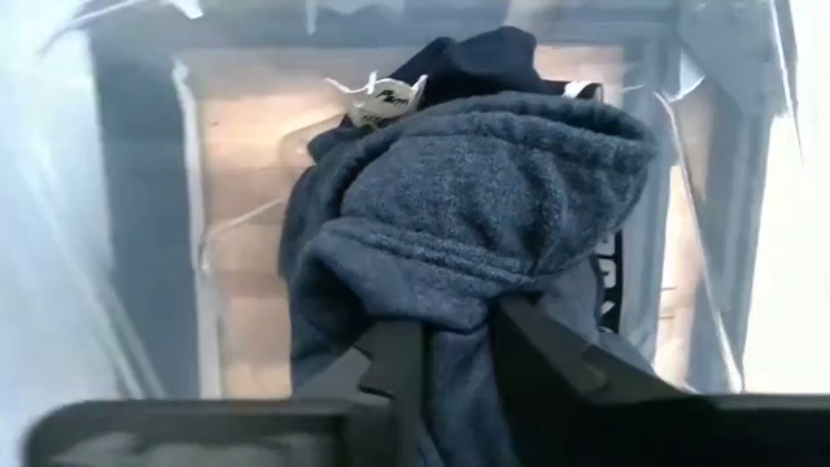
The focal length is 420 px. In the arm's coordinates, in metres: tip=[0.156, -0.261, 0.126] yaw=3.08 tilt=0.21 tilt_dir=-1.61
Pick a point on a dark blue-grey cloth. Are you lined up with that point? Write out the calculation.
Dark blue-grey cloth: pixel (480, 195)
Going straight down, the gripper lands at: (462, 307)
Gap right in the image ≈ 0.002 m
Gap up in the image ≈ 0.029 m
Image right, in the arm's axes = (cos(yaw), sin(yaw)) = (cos(3.08), sin(3.08)) = (-0.998, 0.062)
Image up, in the arm's axes = (-sin(yaw), cos(yaw)) = (-0.062, -0.998)
Move = gap right × image right + gap up × image up = 0.002 × (-0.998, 0.062) + 0.029 × (-0.062, -0.998) = (-0.004, -0.029) m
Target = tip + move = (0.156, -0.261) + (-0.004, -0.029) = (0.152, -0.290) m
Distance to move = √((-0.004)² + (-0.029)²) = 0.029 m
Lined up (within 0.02 m)? 0.029 ≥ 0.02, so no
